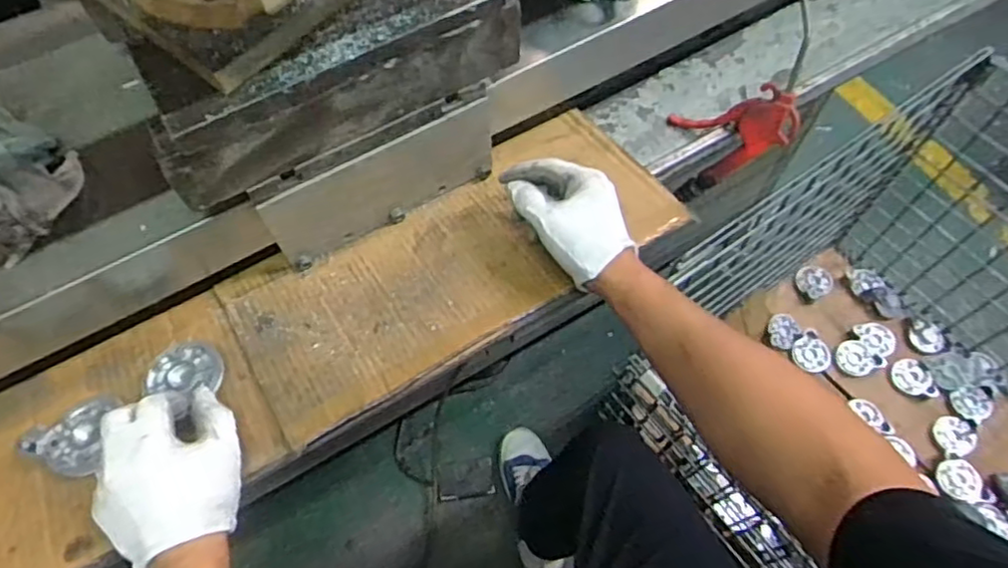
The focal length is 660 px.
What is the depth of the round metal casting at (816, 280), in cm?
137.9
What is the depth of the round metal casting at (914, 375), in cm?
128.3
